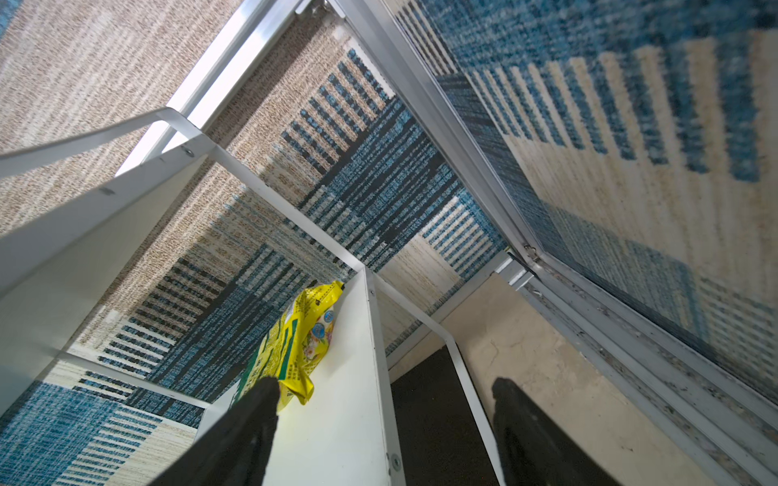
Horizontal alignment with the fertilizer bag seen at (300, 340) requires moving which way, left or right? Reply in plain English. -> Relative to my fingers, the fertilizer bag seen at (300, 340) is on my left.
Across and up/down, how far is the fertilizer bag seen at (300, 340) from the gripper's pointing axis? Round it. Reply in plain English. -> The sideways and vertical offset from the gripper's axis to the fertilizer bag seen at (300, 340) is 7 cm left and 7 cm down.
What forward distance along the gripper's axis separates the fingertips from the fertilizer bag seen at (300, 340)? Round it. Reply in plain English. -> Projected onto the approach axis, the distance from the fingertips to the fertilizer bag seen at (300, 340) comes to 10 cm.
